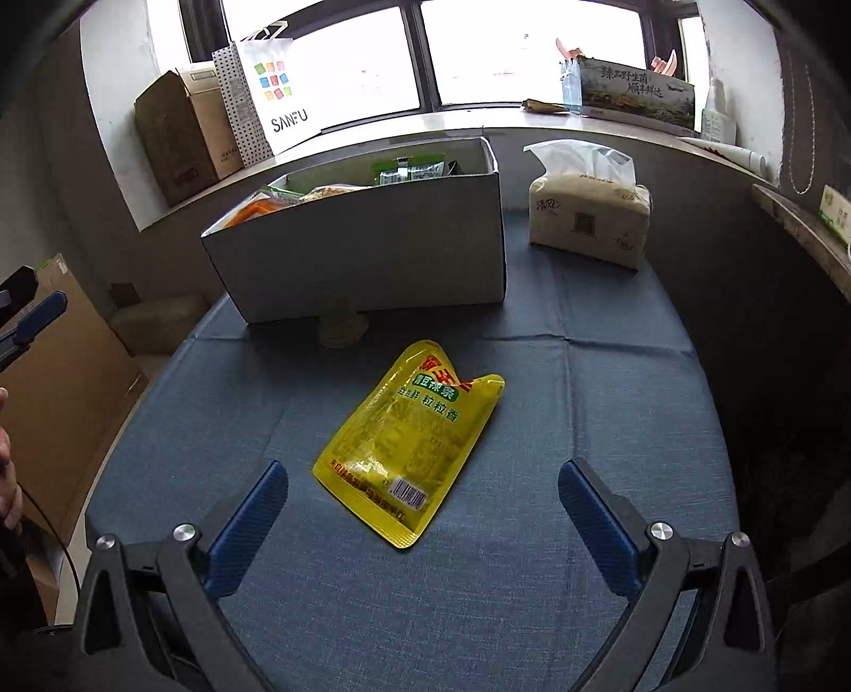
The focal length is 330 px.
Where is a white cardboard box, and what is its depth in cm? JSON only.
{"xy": [418, 244], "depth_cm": 25.3}
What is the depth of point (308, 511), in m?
0.186
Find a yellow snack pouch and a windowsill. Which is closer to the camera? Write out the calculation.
Yellow snack pouch: at (394, 460), depth ≈ 18.7 cm
Windowsill: at (308, 155), depth ≈ 45.2 cm
Compare the depths: 18.7 < 45.2
Closer: yellow snack pouch
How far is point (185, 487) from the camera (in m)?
0.208
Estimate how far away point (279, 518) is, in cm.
18.4
